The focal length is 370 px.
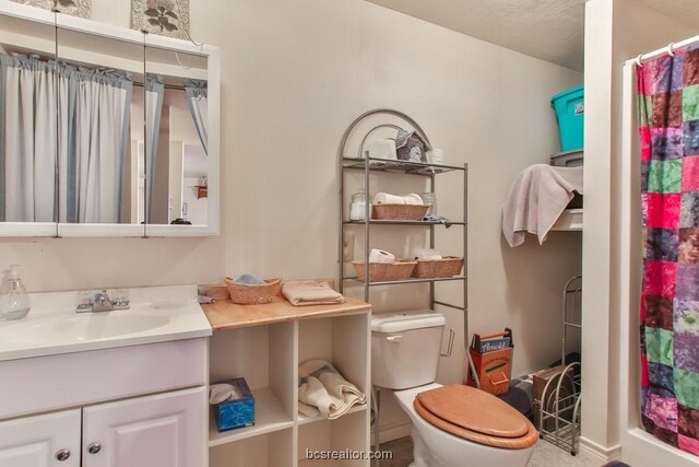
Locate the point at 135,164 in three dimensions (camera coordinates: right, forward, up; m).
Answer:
(-0.84, 1.46, 0.27)

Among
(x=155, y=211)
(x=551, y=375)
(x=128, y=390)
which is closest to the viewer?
(x=128, y=390)

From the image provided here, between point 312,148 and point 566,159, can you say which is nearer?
point 312,148

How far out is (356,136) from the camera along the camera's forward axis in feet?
6.36

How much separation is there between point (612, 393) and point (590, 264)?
0.65m

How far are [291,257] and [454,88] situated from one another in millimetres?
1433

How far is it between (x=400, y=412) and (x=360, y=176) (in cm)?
131

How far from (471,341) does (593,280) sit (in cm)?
77

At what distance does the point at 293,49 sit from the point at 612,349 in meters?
2.14

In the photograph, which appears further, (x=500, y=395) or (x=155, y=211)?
(x=500, y=395)

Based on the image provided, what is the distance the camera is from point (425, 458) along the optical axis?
1679 millimetres

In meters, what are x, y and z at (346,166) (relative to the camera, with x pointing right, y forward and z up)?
(-0.01, 1.89, 0.34)

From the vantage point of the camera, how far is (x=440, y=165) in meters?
1.87

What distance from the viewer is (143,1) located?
146 cm

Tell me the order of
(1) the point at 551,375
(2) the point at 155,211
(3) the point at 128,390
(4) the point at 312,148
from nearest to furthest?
(3) the point at 128,390 → (2) the point at 155,211 → (4) the point at 312,148 → (1) the point at 551,375

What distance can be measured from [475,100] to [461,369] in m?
1.67

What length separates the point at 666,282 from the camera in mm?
1675

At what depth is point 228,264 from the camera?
5.36 feet

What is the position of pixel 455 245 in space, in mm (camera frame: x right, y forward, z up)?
(651, 2271, -73)

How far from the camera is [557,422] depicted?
2066 millimetres

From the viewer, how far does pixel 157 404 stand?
1.12 metres

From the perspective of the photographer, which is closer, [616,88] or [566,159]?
[616,88]

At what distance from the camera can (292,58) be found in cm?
176
